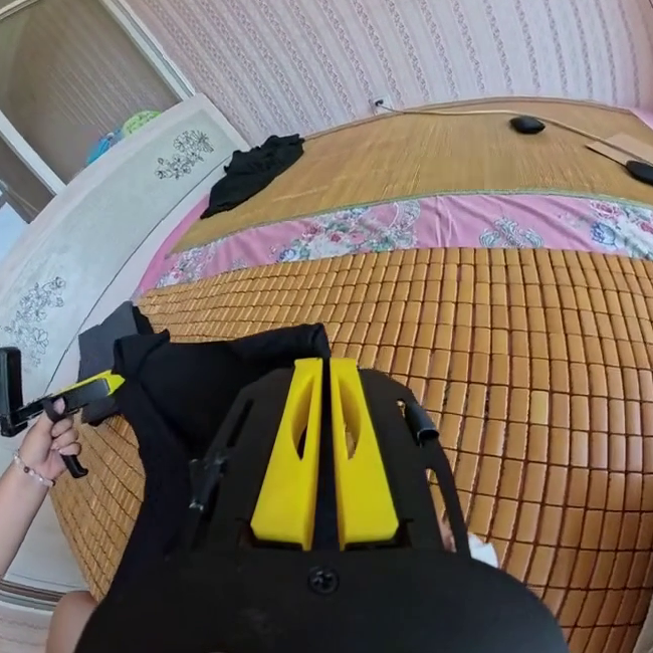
Input: Is the spot at column 531, row 202 or the spot at column 192, row 253 the nearer one?
(A) the spot at column 192, row 253
(B) the spot at column 531, row 202
Output: (B) the spot at column 531, row 202
Input: Is the spot at column 238, row 464 or the spot at column 125, row 161 the nearer one?
(A) the spot at column 238, row 464
(B) the spot at column 125, row 161
Output: (A) the spot at column 238, row 464
Input: Is the spot at column 353, row 185 or the spot at column 238, row 115 the nearer one?
(A) the spot at column 353, row 185
(B) the spot at column 238, row 115
Output: (A) the spot at column 353, row 185
Input: Now find how far the spot at column 238, row 464 is from the spot at column 301, row 137.
(A) 391 centimeters
(B) 855 centimeters
(C) 1868 centimeters
(D) 179 centimeters
Output: (D) 179 centimeters
Input: Estimate the camera's range to the spot at column 301, row 137.
(A) 77 centimeters
(B) 145 centimeters
Output: (B) 145 centimeters
Input: what is distance between the spot at column 125, row 161 and the spot at column 531, row 202
(A) 111 centimeters
(B) 157 centimeters
(C) 311 centimeters
(D) 221 centimeters
Output: (B) 157 centimeters
Input: What is the distance between the spot at column 238, row 115 and the spot at column 192, row 253, measured point to point?
(A) 186 centimeters
(B) 108 centimeters
(C) 63 centimeters
(D) 37 centimeters
Output: (B) 108 centimeters
